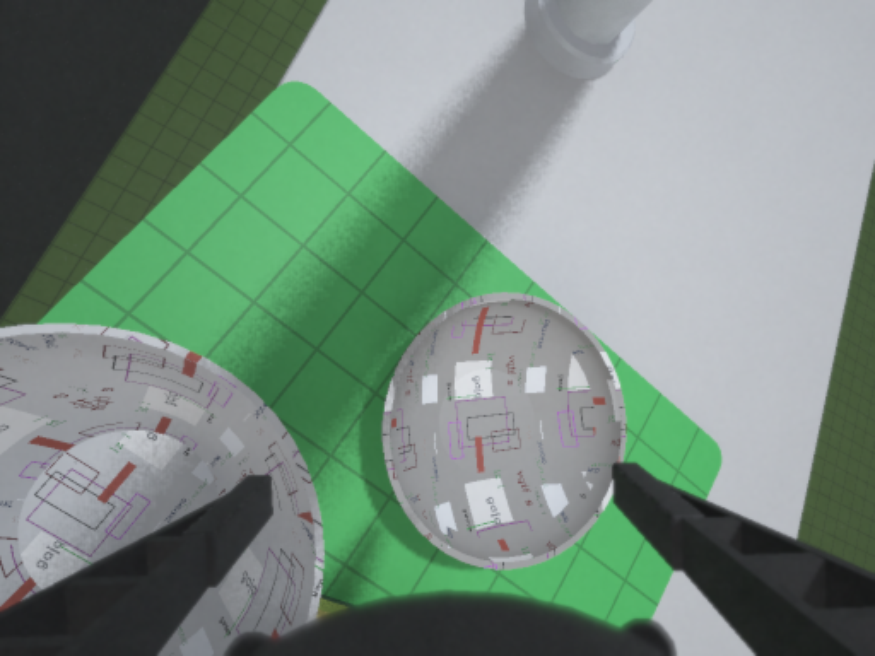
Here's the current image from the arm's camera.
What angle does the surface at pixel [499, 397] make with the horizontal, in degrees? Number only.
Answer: 0
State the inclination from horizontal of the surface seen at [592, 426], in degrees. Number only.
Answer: 45
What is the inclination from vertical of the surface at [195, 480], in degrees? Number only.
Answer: 90
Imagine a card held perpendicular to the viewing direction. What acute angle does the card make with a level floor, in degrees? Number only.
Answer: 20
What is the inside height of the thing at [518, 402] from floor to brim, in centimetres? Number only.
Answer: 3.8
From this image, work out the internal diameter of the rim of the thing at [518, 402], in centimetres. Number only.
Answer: 15.4
